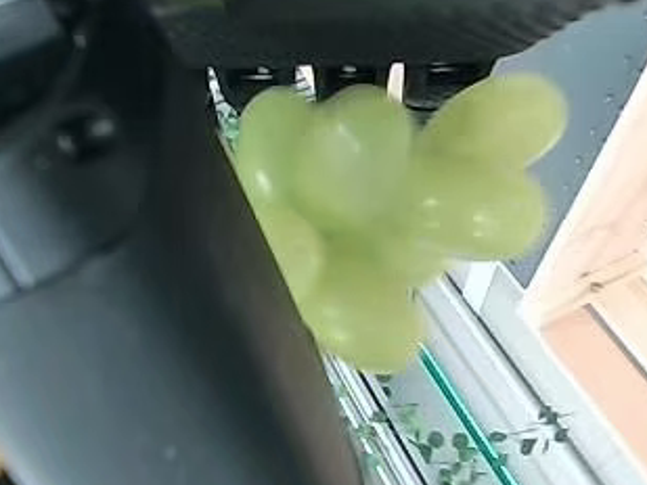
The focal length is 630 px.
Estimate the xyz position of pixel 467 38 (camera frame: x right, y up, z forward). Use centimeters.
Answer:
(1.7, 2.5, 8.0)

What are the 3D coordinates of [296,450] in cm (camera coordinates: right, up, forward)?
(-0.3, -2.3, 6.9)

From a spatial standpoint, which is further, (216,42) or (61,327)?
(216,42)

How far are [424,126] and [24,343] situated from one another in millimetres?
93

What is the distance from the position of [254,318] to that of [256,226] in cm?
1.0

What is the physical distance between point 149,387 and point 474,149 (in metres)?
0.089

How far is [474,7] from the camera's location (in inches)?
2.61

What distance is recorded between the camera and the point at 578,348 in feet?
2.115

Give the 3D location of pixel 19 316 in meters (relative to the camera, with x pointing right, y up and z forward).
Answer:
(-0.026, -0.006, 0.051)

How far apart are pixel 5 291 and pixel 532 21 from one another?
2.43 inches

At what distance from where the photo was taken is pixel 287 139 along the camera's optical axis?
11.9 centimetres

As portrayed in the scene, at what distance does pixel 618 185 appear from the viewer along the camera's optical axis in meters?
0.496

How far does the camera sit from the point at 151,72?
0.180 feet

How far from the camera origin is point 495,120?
0.126 metres

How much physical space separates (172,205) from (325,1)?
2.5cm

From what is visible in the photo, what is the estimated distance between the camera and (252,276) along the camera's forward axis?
63 mm

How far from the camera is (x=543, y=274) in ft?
1.948

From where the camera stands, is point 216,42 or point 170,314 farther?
point 216,42

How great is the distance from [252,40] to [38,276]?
0.045 metres

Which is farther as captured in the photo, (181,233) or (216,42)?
(216,42)

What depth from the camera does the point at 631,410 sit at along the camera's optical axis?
612 mm
